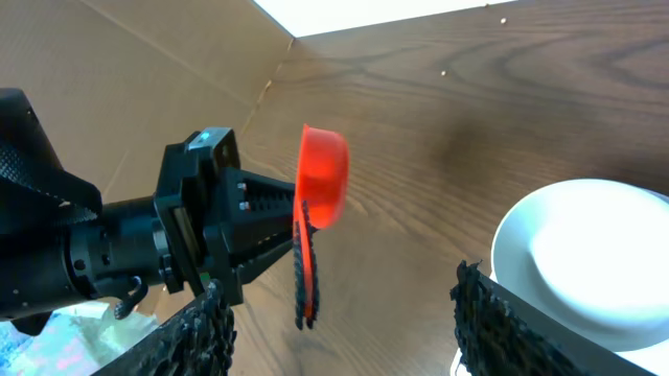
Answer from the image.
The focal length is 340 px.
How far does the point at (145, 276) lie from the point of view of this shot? about 0.192 m
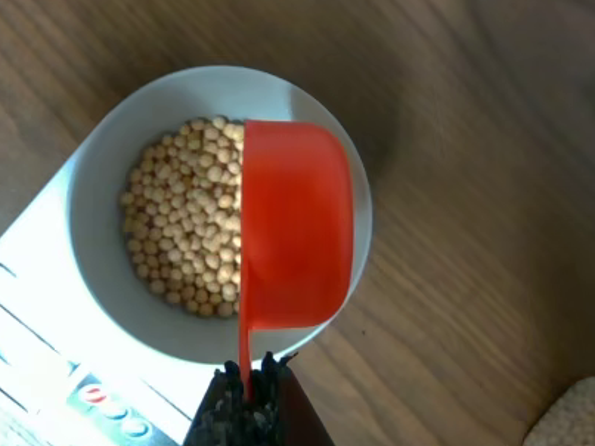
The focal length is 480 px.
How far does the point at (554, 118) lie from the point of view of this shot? about 0.311 m
